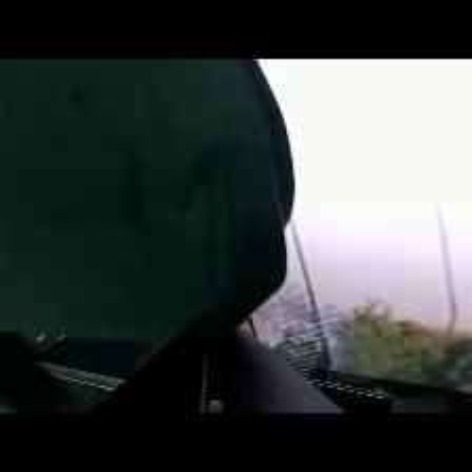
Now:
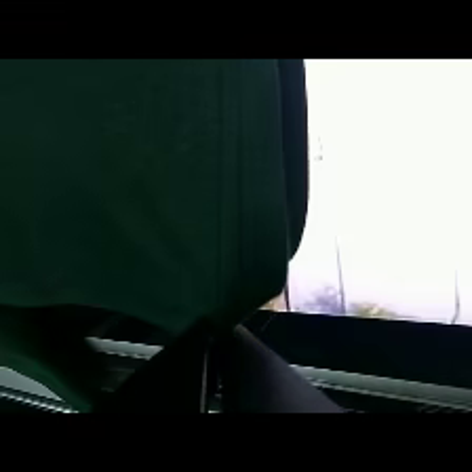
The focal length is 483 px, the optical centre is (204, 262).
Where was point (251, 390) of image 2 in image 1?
on the gripper
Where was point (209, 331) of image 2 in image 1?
on the gripper
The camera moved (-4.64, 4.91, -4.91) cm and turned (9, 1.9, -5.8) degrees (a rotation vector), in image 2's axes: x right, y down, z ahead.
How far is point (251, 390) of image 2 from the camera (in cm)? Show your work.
Same point in image 1: it moves with the camera, so can't triangulate
Depth by eye ≈ 10.9 cm
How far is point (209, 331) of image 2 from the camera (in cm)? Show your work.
Same point in image 1: it moves with the camera, so can't triangulate
Depth by eye ≈ 14.8 cm
